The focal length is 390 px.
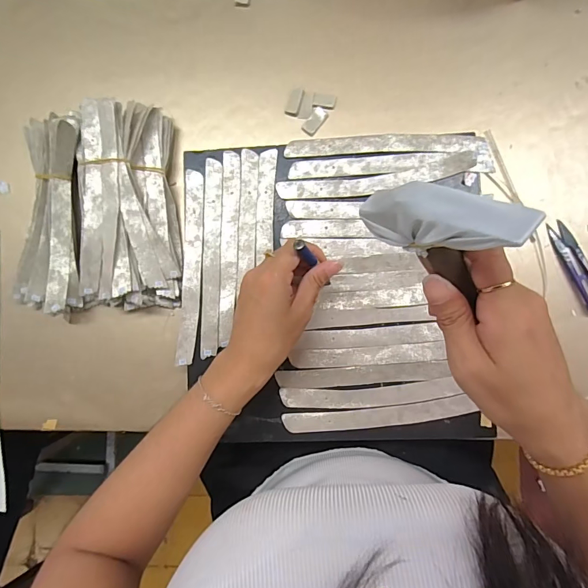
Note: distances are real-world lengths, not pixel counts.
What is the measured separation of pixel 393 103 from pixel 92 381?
0.448 metres

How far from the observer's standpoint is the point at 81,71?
446 mm

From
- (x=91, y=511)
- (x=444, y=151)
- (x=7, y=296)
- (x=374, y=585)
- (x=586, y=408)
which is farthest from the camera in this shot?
(x=7, y=296)

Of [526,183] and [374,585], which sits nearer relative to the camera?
[374,585]

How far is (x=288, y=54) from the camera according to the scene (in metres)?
0.427

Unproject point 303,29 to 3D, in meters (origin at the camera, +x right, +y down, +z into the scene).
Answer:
(0.010, -0.291, 0.426)

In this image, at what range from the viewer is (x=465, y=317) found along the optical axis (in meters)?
0.227

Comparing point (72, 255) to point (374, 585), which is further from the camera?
point (72, 255)

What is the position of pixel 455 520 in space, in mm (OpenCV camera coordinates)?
(92, 129, 220)

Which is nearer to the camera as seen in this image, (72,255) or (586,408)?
(586,408)

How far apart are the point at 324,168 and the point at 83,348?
1.066ft

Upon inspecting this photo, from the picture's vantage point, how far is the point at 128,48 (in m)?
0.445

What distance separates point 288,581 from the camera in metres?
0.200

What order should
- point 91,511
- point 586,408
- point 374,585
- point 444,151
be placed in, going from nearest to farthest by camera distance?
point 374,585 → point 586,408 → point 91,511 → point 444,151

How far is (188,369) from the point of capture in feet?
1.293

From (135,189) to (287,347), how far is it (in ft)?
0.758

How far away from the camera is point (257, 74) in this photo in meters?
0.432

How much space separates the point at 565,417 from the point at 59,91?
0.570 m

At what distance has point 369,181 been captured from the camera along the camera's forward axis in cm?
39.2

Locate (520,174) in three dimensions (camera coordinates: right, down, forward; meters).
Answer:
(0.239, -0.125, 0.407)

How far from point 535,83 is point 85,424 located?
1.993 feet

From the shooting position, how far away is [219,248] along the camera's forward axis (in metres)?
0.397

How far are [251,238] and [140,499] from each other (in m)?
0.249
